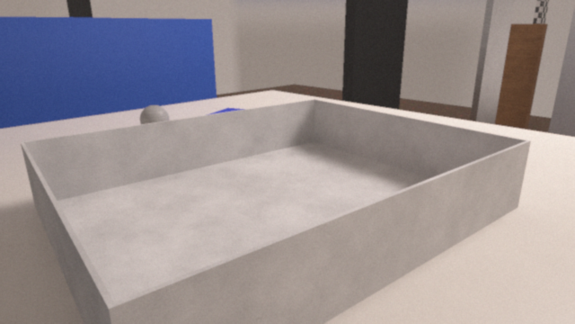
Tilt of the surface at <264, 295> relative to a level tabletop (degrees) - 90 degrees
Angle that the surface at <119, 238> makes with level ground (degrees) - 0 degrees
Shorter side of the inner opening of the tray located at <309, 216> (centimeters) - 24.6 cm
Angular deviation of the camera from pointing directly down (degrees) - 71 degrees
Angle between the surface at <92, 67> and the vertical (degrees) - 0 degrees
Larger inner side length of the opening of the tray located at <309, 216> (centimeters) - 30.7 cm
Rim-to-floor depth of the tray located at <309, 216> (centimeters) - 5.4 cm
